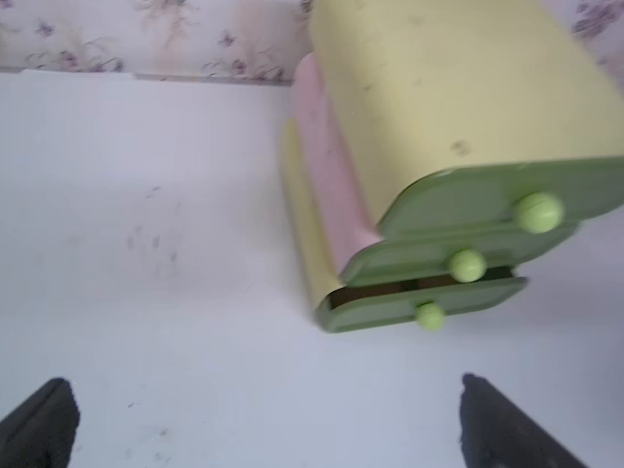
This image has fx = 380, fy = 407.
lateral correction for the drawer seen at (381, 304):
Right.
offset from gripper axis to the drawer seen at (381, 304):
Right: 0.090 meters, down: 0.149 meters.
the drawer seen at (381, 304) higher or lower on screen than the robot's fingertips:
Higher.
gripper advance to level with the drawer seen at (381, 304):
0.186 meters.
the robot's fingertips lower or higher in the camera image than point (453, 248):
Lower.
